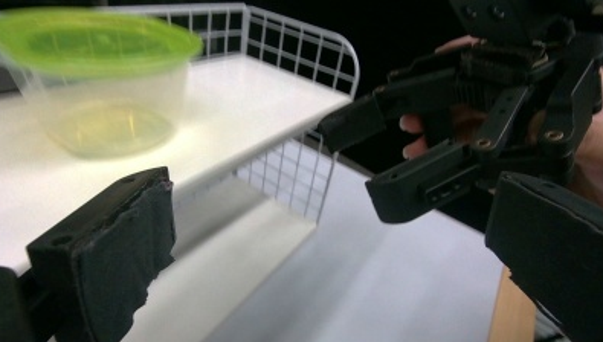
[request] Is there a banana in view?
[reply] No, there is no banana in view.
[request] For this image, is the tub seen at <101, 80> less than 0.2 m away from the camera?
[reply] yep
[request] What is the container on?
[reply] A white shelf with wire grid sides
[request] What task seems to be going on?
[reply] Grippers seem to be handling a lidded plastic container on a white shelf.
